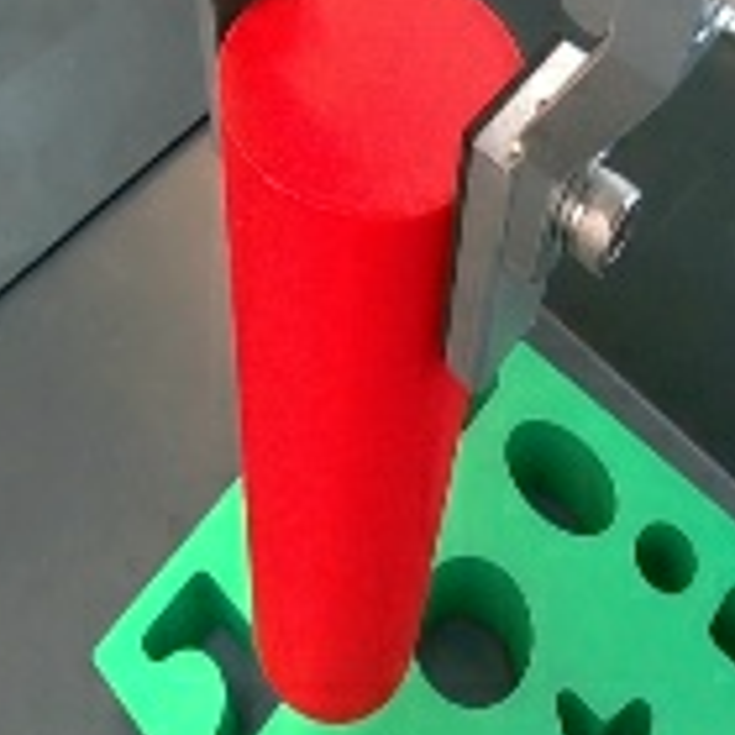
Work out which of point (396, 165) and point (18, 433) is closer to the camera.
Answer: point (396, 165)
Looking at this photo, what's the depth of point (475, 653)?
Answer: 398 mm
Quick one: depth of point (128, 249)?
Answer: 528 mm
